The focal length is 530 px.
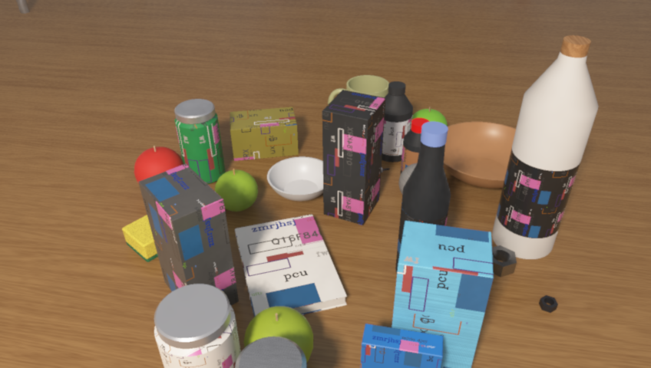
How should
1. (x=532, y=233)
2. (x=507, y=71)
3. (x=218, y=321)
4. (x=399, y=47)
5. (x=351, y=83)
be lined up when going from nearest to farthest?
(x=218, y=321) < (x=532, y=233) < (x=351, y=83) < (x=507, y=71) < (x=399, y=47)

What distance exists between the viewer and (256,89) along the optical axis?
1231mm

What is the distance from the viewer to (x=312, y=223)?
0.81m

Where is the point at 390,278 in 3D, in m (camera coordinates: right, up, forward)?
(0.090, -0.132, 0.743)

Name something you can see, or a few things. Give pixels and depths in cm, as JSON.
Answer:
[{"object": "bowl", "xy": [297, 178], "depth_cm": 93.1}, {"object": "box", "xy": [444, 287], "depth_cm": 54.1}, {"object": "jar", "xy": [200, 139], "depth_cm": 86.8}, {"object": "nut", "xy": [506, 259], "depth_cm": 76.1}]

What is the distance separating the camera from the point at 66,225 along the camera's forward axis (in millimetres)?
843

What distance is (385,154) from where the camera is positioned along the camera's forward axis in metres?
0.97

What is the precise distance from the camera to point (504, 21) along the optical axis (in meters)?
1.59

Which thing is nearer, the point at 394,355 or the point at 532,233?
the point at 394,355

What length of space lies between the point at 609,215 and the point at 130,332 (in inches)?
28.91

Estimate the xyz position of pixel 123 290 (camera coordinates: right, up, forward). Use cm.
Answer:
(-27.7, -14.5, 73.0)

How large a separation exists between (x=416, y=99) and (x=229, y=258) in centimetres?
67.5

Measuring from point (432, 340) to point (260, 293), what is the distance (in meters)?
0.24

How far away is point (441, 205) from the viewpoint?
655 mm

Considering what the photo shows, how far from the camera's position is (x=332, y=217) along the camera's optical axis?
853 mm

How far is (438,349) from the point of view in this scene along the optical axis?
55.7 centimetres

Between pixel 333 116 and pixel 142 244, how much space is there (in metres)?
0.33
